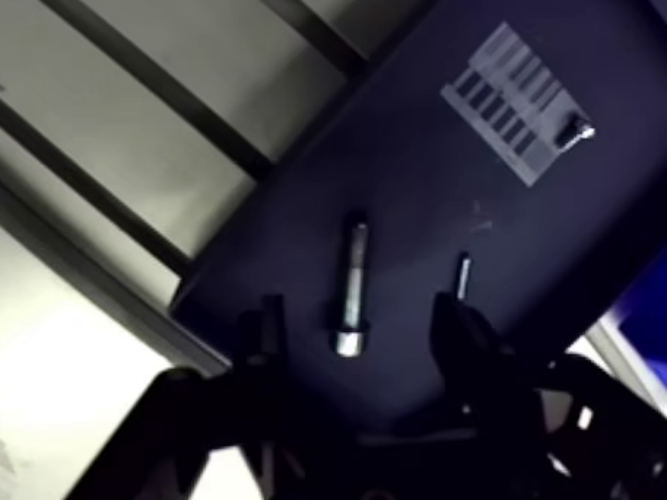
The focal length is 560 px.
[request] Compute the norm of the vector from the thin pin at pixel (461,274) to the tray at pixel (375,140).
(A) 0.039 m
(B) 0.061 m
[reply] B
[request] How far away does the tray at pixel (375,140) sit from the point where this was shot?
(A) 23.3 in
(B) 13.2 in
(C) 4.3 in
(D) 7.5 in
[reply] D
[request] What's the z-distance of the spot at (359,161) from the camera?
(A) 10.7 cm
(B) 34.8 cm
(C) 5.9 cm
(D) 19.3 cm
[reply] D
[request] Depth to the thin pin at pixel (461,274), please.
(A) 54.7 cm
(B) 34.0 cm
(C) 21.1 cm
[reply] C
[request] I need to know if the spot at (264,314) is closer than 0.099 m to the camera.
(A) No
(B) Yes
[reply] A
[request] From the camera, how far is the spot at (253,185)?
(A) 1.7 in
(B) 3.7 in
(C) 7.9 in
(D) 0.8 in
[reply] C
